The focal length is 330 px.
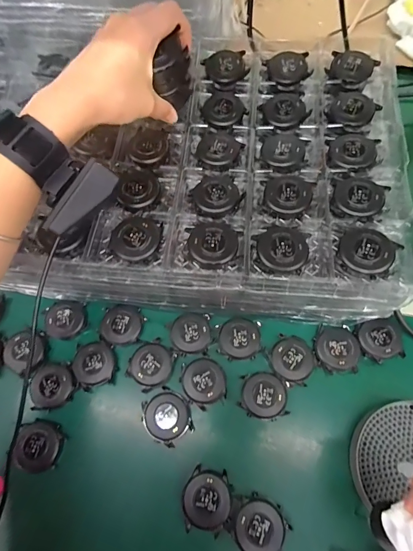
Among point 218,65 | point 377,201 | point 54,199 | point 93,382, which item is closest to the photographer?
point 54,199

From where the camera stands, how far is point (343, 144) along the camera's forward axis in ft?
1.102

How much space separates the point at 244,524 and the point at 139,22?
43.0cm

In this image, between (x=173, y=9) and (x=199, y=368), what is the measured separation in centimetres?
32.7

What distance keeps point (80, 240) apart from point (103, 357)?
0.426 ft

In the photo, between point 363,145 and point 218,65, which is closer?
point 363,145

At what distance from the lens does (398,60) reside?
511 millimetres

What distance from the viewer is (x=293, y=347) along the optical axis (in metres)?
0.347

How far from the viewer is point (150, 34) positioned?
26.9cm

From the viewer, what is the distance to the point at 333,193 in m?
0.318

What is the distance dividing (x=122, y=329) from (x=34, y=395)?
0.109 metres

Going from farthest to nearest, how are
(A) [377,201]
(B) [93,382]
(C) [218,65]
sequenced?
(C) [218,65]
(B) [93,382]
(A) [377,201]

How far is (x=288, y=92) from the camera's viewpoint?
1.201ft

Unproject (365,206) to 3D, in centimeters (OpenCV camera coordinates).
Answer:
(14.6, -6.3, 30.4)

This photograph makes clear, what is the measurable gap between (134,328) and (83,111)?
213 mm

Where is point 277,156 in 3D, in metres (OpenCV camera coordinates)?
(0.073, -0.122, 0.339)

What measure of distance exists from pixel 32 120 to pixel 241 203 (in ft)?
0.615

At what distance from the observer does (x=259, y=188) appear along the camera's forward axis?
337 millimetres

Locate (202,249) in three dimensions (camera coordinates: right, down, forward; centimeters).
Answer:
(-0.3, -2.3, 29.3)

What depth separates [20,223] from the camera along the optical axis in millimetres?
254

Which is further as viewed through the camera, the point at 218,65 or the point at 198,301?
the point at 218,65

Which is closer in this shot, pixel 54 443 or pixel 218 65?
pixel 54 443

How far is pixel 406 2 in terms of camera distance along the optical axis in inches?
21.31
